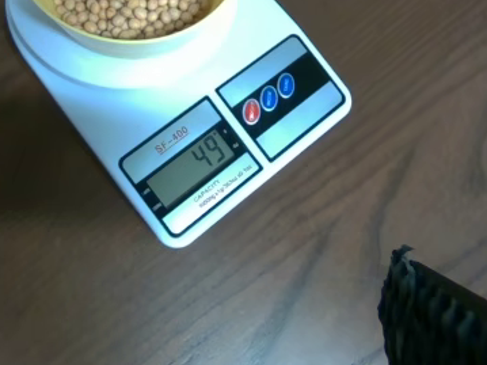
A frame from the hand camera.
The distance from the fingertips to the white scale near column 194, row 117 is 0.17 m.
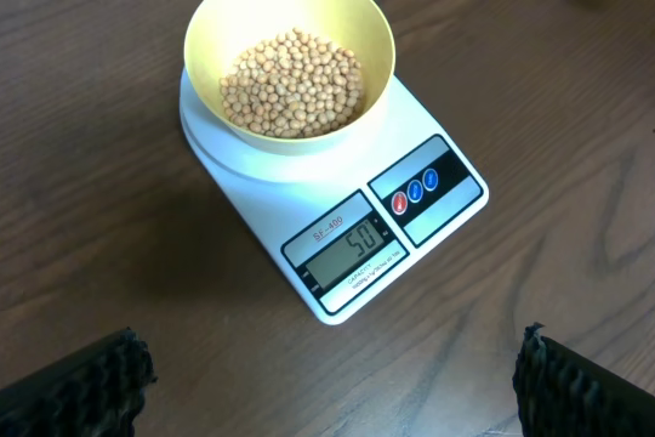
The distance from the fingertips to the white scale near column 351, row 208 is 0.17 m.
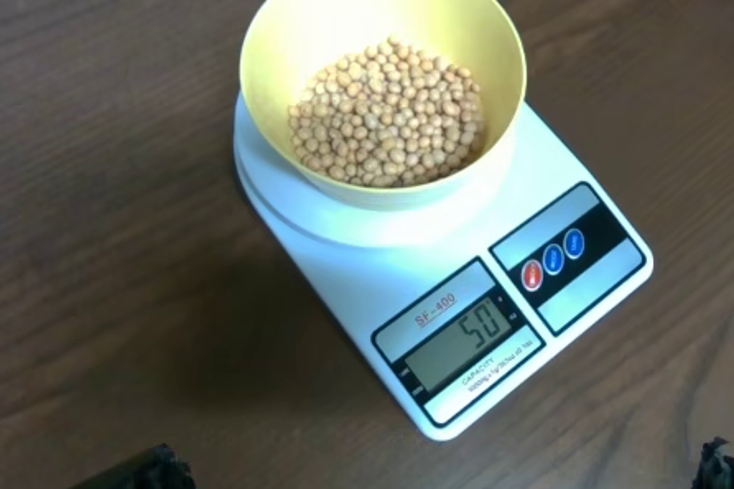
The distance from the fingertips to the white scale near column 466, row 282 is 0.17 m.
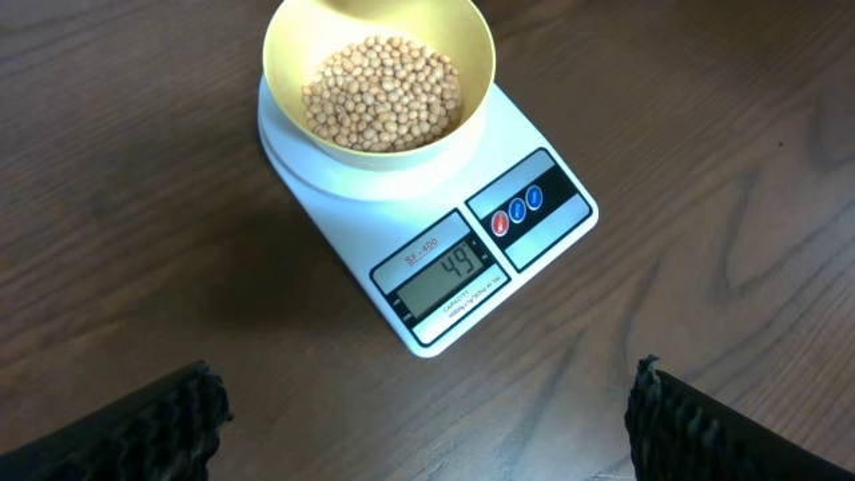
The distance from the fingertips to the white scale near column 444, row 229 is 0.17 m.
